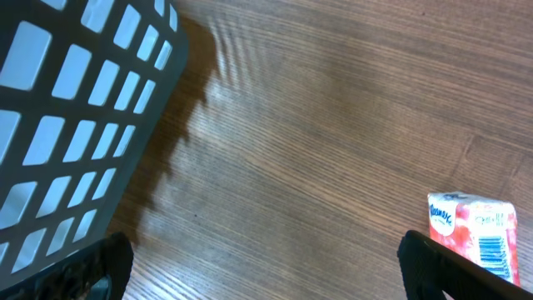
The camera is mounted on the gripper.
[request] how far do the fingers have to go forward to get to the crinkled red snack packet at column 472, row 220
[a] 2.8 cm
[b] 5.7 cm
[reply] [b] 5.7 cm
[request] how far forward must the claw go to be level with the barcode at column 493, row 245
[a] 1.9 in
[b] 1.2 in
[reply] [a] 1.9 in
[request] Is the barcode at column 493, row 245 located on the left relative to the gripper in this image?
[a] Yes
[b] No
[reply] [b] No
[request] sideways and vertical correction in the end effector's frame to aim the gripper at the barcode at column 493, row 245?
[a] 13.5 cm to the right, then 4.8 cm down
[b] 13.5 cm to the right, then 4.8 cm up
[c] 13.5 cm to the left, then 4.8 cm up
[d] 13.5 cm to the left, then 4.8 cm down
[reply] [a] 13.5 cm to the right, then 4.8 cm down
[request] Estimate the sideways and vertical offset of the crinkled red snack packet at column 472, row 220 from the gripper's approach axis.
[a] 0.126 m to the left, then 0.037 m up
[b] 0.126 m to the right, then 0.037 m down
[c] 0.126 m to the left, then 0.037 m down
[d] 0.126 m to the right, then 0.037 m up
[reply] [b] 0.126 m to the right, then 0.037 m down
